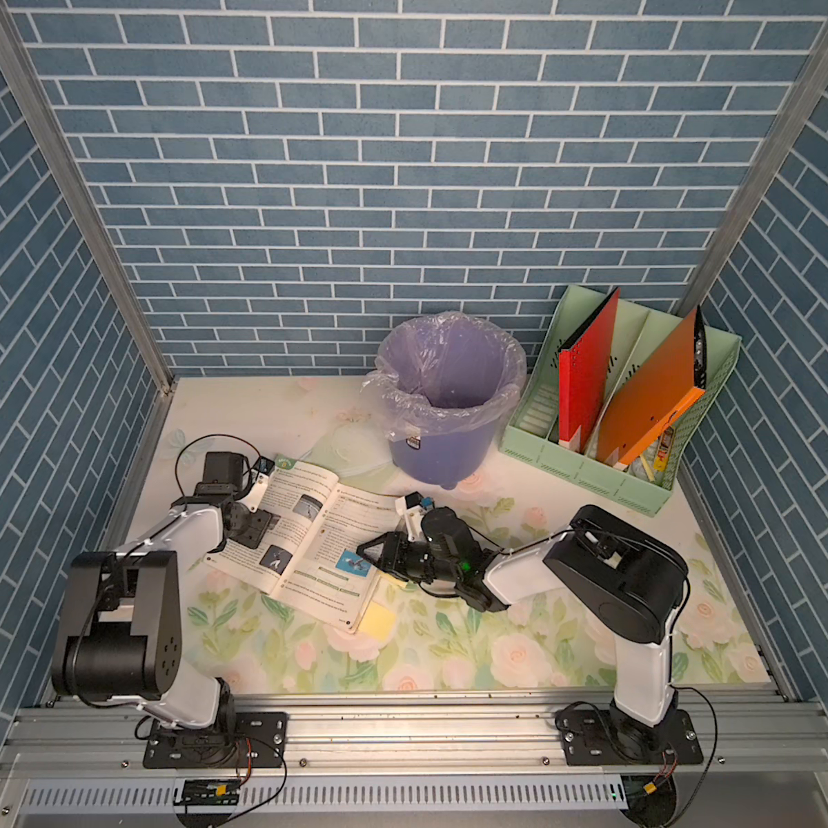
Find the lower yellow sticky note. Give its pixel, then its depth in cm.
(378, 622), 86.5 cm
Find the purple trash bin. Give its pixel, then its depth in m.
(446, 381), 1.045 m
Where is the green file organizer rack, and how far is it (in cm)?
(633, 334), 102.8 cm
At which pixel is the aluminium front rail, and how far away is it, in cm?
(424, 762), 74.1 cm
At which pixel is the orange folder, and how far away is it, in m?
(672, 377), 0.801 m
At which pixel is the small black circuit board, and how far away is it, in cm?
(206, 791), 72.8 cm
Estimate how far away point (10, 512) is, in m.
0.756
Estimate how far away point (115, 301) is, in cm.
105.5
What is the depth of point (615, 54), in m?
0.756
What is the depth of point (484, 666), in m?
0.825
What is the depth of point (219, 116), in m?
0.824
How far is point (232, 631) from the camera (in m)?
0.852
